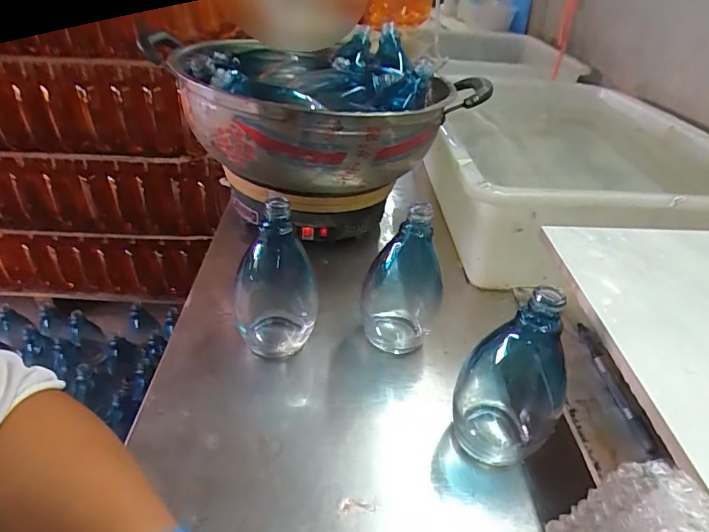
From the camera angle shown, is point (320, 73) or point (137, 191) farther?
point (137, 191)

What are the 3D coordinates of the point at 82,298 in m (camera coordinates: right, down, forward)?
(-0.821, 0.099, 1.375)

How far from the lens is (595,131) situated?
30.97 inches

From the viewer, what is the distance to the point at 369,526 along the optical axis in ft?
1.002

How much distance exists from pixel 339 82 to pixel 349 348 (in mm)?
323

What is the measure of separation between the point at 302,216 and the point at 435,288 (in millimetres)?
183

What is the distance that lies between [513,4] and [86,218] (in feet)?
6.686

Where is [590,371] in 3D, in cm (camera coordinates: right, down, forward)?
(18.7, 8.4, 36.1)

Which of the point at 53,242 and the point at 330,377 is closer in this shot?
the point at 330,377

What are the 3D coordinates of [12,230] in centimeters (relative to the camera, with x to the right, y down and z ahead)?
(-94.7, -9.8, 126.2)

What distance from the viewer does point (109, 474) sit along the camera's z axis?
25.5cm

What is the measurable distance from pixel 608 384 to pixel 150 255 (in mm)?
1201

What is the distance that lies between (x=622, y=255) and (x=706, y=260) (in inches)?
2.62

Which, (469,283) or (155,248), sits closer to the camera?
(469,283)

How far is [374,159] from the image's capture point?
1.620ft

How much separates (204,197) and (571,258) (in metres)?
0.944

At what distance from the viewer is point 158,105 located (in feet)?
3.516

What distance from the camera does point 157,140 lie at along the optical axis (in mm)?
1113

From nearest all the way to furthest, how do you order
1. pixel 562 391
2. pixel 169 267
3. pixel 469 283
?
pixel 562 391
pixel 469 283
pixel 169 267

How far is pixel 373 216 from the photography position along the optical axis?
0.614m

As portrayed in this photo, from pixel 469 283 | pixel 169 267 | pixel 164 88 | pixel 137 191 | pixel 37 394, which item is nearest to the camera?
pixel 37 394

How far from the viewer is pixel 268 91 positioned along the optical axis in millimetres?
504

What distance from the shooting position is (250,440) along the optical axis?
1.150ft
